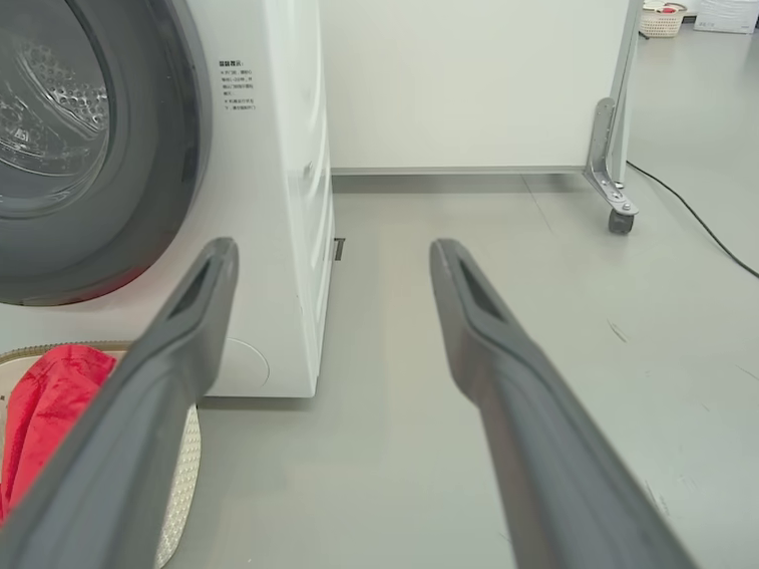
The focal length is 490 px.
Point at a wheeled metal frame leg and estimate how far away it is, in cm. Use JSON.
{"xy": [598, 175], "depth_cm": 108.5}
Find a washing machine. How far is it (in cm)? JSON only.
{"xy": [18, 16], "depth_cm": 45.2}
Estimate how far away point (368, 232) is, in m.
1.082
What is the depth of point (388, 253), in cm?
100.6
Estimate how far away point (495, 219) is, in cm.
109.0
